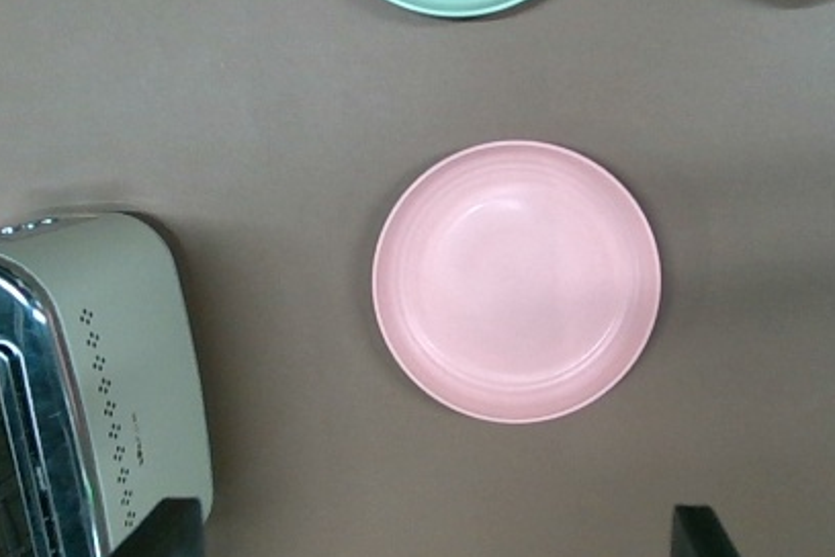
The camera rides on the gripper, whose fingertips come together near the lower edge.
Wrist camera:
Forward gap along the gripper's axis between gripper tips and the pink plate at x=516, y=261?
about 402 millimeters
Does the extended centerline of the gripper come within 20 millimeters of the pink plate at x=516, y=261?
no
